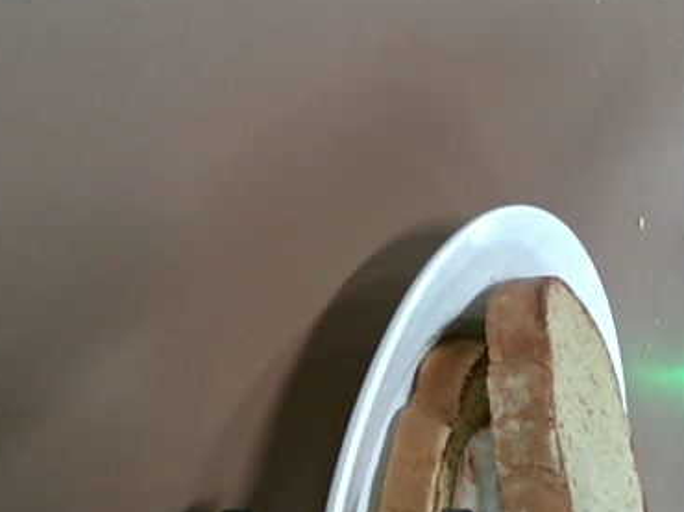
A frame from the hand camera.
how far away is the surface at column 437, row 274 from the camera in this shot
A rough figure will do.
0.18 meters
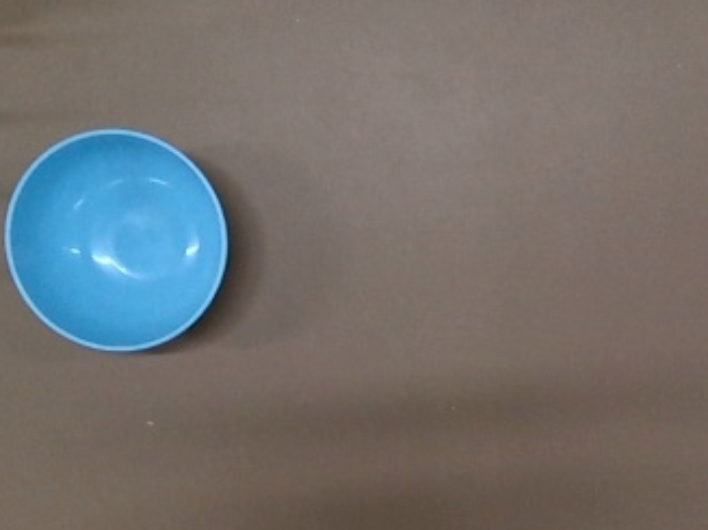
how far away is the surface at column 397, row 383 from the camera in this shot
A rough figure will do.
0.56 meters
